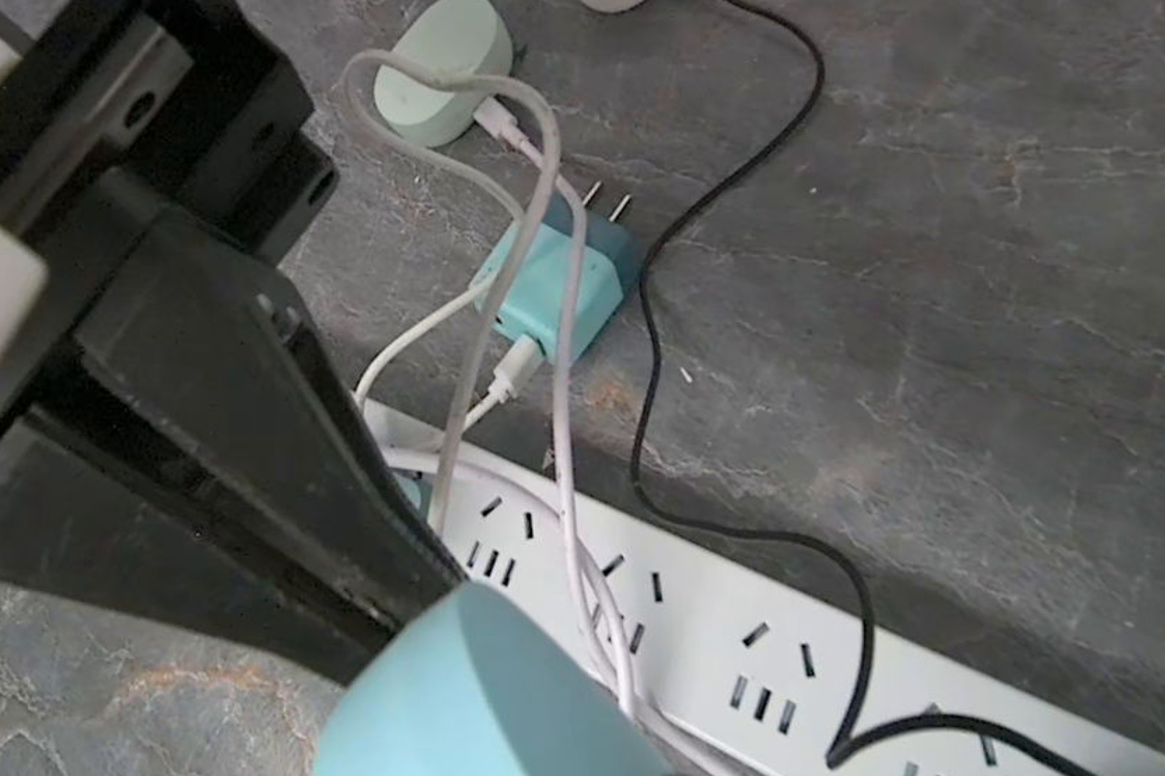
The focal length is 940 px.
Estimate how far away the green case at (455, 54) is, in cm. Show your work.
Real size ≈ 6.7 cm
Endpoints: (397, 133), (492, 5)
Size in the image = √((492 - 397)² + (133 - 5)²) = 159 px
Distance from the camera = focal length × real size / size in the image = 940 × 6.7 / 159 = 39.6 cm
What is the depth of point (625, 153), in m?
0.359
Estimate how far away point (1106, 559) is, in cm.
28.0
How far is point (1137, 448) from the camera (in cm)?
28.6
